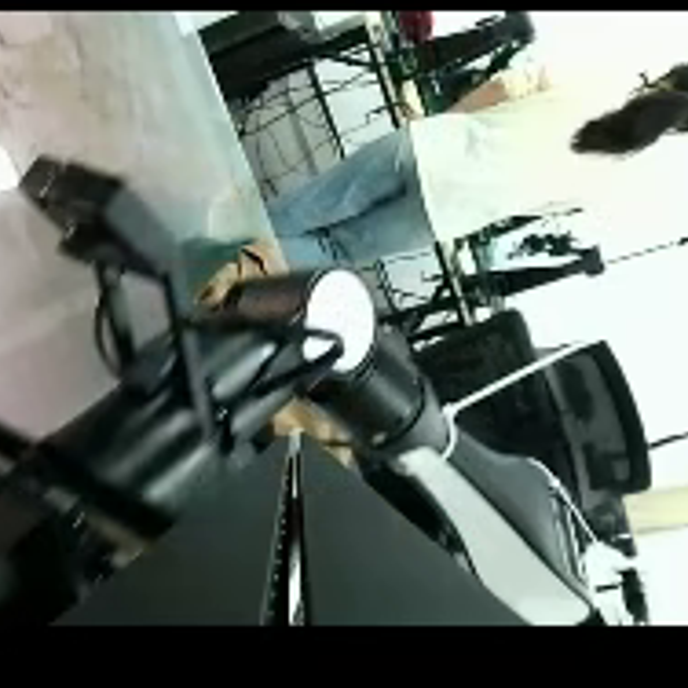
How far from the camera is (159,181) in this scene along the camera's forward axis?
944 millimetres

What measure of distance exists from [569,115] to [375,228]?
597 millimetres

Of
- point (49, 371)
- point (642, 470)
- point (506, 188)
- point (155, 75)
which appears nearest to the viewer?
point (49, 371)

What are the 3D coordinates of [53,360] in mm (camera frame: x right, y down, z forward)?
(-227, 13, 674)

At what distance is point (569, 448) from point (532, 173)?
926 millimetres

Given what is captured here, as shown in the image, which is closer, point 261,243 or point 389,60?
point 261,243

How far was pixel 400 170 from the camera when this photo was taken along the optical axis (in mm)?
2412

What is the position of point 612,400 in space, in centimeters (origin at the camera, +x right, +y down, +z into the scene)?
(51.5, 10.9, 172.3)

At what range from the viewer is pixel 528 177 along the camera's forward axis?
2350 millimetres

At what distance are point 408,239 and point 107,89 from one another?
1683 millimetres

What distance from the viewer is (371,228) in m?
2.516

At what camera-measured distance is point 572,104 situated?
7.490ft

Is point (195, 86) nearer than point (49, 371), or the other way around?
point (49, 371)

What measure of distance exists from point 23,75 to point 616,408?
1312mm

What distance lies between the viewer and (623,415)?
1.718 meters

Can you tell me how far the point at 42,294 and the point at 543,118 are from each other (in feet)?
6.105

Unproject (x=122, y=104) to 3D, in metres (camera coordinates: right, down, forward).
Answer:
(-0.233, -0.253, 0.910)

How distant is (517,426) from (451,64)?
1.253m

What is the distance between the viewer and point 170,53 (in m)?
1.056

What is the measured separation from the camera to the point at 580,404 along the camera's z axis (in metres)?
1.744

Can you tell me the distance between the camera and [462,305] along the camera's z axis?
8.932 ft

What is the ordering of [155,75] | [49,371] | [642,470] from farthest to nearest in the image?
[642,470]
[155,75]
[49,371]

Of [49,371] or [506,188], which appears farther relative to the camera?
[506,188]
